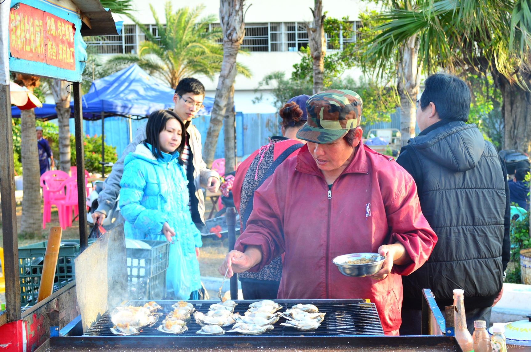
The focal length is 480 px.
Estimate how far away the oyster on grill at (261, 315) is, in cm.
235.4
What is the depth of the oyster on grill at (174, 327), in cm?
226.6
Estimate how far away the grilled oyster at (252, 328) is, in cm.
221.9
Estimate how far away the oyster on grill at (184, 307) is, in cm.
255.7
